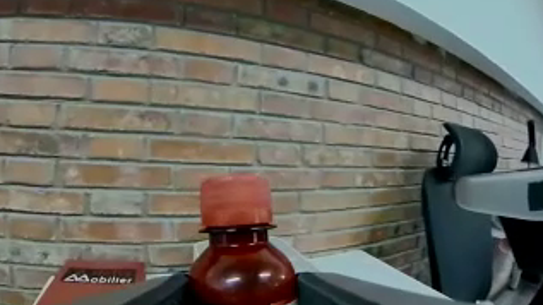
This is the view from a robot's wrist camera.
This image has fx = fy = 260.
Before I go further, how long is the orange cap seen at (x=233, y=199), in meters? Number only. 0.03
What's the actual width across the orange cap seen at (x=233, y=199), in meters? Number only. 0.02
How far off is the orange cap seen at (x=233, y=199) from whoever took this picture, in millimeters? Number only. 94
